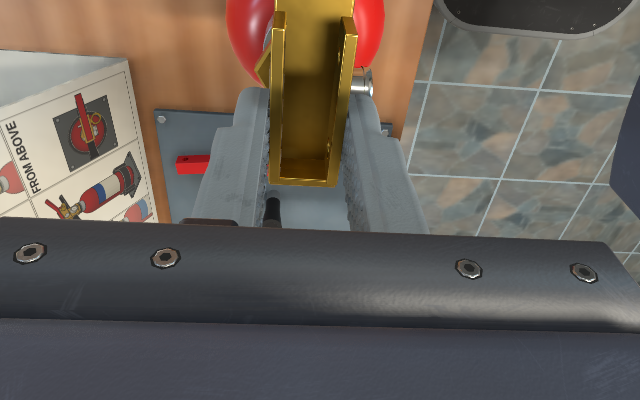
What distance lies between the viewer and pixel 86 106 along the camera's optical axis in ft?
1.40

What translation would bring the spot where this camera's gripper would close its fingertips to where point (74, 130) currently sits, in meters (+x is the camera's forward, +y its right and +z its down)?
(0.263, -0.231, -0.036)

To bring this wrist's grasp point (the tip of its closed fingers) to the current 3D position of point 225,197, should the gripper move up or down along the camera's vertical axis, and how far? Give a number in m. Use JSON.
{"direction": "down", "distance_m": 0.030}

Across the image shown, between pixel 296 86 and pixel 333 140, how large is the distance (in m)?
0.02

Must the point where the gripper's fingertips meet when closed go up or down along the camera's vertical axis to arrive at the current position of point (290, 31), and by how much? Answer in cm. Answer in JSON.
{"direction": "up", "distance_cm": 2.3}

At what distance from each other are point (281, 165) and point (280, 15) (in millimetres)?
55

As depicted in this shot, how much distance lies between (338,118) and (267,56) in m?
0.06

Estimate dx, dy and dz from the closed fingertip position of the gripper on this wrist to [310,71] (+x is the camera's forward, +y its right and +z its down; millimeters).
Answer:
(-11, 2, -13)

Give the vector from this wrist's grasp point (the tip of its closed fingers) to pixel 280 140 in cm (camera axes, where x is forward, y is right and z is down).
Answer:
(-1.3, -0.8, 1.1)

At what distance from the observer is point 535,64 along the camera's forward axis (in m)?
1.32

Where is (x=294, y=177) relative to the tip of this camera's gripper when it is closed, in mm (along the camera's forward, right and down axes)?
(1, -4, 23)

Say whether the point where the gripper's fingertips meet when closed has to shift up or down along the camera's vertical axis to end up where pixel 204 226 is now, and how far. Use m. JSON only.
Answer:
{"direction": "down", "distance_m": 0.036}

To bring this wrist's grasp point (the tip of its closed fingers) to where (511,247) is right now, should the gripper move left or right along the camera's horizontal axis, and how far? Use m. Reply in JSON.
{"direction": "right", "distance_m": 0.040}

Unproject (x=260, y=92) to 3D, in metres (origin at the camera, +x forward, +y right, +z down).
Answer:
(0.150, -0.020, -0.037)

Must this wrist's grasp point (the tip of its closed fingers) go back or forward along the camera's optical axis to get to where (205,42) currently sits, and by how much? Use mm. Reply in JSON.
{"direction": "forward", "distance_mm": 286}

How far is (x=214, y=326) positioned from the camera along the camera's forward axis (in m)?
0.06

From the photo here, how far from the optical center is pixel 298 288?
0.07 meters

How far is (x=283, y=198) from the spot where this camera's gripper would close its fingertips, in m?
0.41

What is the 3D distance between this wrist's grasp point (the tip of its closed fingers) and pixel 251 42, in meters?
0.09

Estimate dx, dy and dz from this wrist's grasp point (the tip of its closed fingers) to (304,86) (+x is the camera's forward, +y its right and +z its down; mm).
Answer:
(-7, 0, -9)
